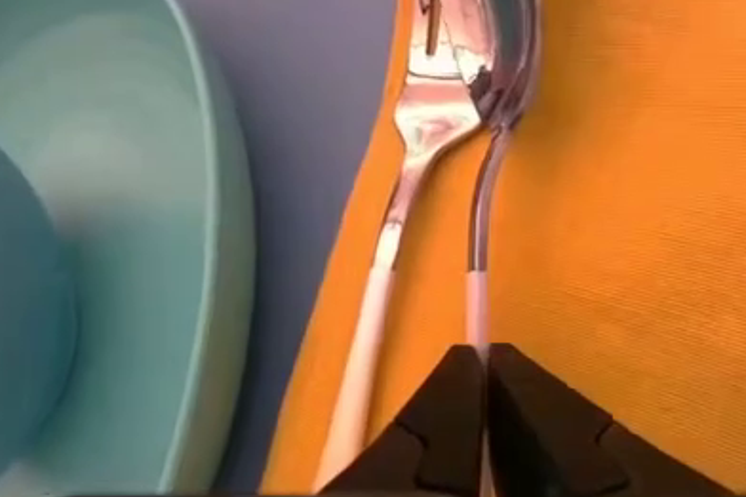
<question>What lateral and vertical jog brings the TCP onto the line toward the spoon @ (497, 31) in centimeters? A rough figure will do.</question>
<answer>right by 0 centimetres and up by 6 centimetres</answer>
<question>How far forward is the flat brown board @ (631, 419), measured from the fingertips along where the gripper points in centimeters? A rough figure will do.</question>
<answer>not in view</answer>
